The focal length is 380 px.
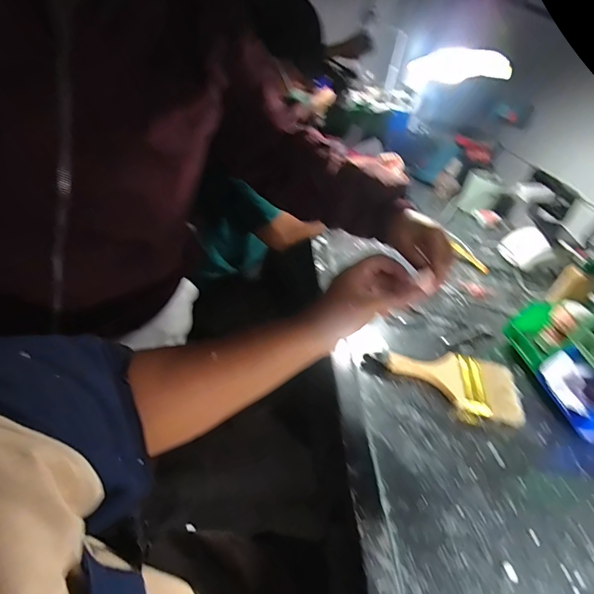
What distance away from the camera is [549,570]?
0.378m

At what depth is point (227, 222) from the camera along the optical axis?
0.872m

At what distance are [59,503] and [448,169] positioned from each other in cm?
120.7

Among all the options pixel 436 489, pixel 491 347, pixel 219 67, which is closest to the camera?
pixel 436 489

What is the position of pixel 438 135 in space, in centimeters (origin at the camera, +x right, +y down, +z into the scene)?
(44.5, -51.0, 119.4)

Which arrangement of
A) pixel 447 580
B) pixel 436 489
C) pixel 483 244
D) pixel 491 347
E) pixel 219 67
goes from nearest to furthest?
1. pixel 447 580
2. pixel 436 489
3. pixel 219 67
4. pixel 491 347
5. pixel 483 244

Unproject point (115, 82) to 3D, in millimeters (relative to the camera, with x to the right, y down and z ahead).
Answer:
(-188, -223, 392)

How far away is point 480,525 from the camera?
401 mm

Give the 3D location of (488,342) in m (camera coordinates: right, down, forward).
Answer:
(0.330, 0.078, 0.652)

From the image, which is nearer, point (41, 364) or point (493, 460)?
point (41, 364)

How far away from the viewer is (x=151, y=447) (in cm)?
40.1

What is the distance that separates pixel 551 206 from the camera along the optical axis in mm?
958

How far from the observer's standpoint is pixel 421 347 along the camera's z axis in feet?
2.061

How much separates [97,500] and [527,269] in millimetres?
938

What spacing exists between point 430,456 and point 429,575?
128mm

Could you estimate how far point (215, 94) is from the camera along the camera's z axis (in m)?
0.460

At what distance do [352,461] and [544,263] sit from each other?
0.705 m

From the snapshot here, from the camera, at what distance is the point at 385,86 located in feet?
7.202

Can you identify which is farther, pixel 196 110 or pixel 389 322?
pixel 389 322

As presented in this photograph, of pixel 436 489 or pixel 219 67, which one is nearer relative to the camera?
pixel 436 489

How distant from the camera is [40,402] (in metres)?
0.256

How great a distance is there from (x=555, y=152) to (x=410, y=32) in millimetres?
1220

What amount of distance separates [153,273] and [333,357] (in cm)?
28.0
